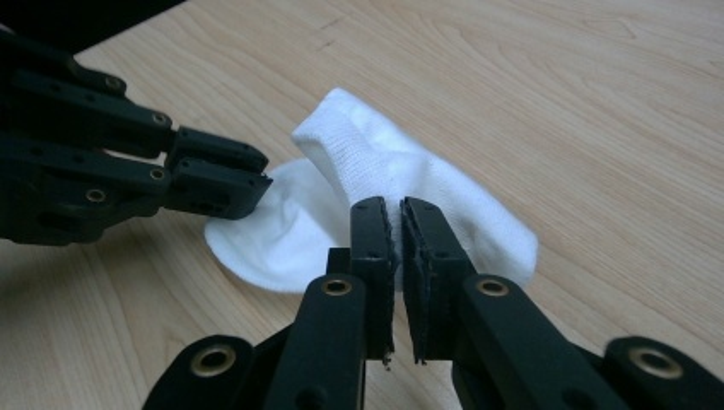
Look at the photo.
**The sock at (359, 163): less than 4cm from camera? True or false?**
False

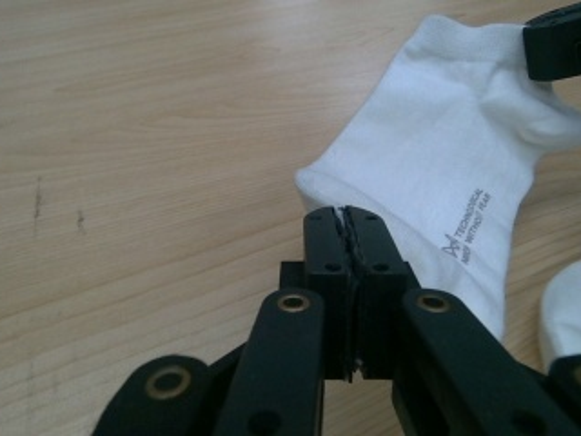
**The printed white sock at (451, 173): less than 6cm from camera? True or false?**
False

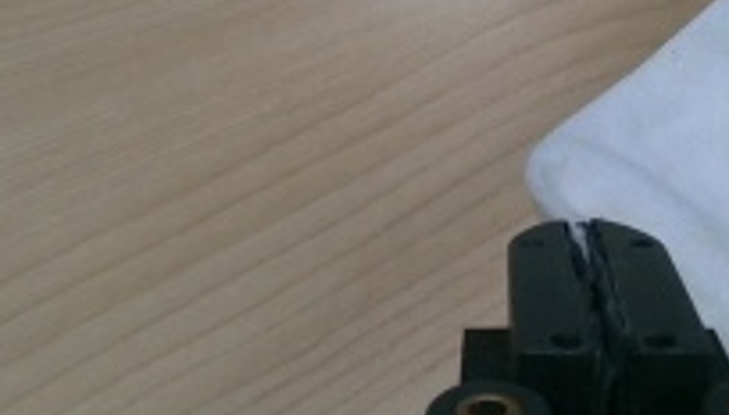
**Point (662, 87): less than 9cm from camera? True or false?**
False

